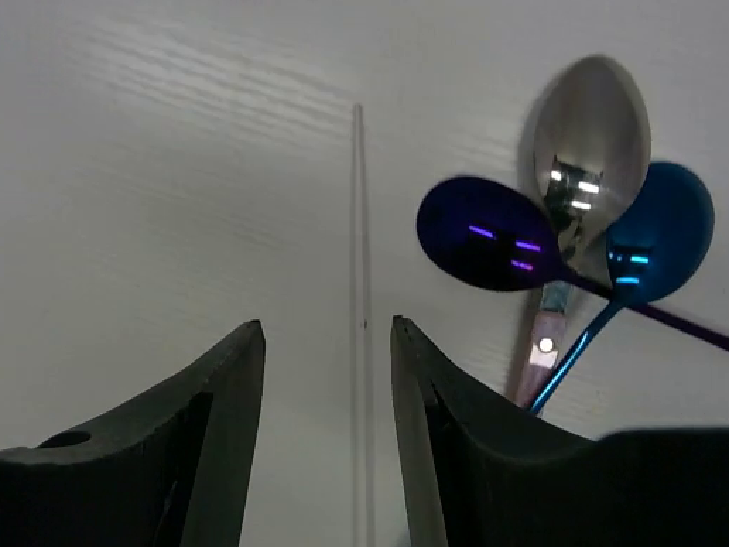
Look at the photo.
**I need the actual distance from the surface at 499,349 to the loose chopstick at pixel 359,269, not the on-screen one.**
67 millimeters

**Say whether the surface at 499,349 is located less than 540 millimeters from the camera that shot this.**
yep

**What's the camera's distance to the loose chopstick at pixel 359,269?**
231 millimeters

**Please determine how far apart the surface at 182,194 and the surface at 136,315 are.**
59 millimeters

**Work out how far the surface at 136,315 is from the camera's viewpoint.**
243 millimeters

**distance from the surface at 69,313 to the surface at 16,419?**
61 millimeters

**Could you estimate how far the surface at 88,33 is from the camera?**
220 millimeters

